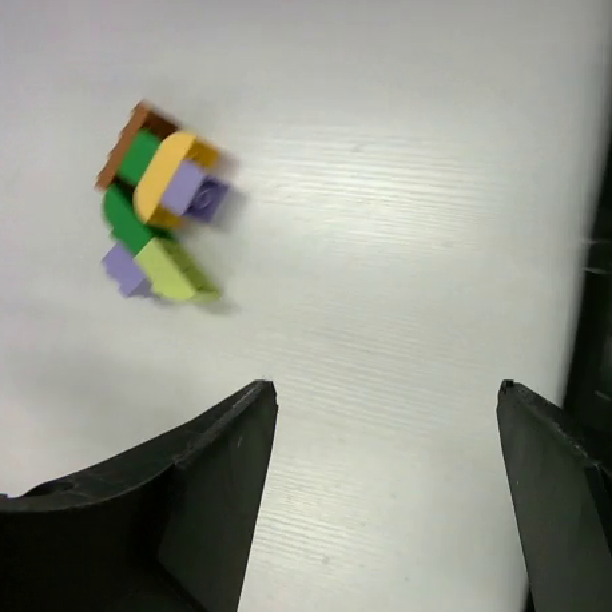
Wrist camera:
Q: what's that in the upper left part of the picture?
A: it's a cluster of colourful toy building blocks.
Q: Are my finger tips less than 71 millimeters off from the spot at column 604, row 308? Write 1 for yes and 0 for no.
A: 0
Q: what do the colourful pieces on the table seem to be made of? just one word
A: plastic
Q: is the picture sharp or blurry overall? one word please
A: blurry
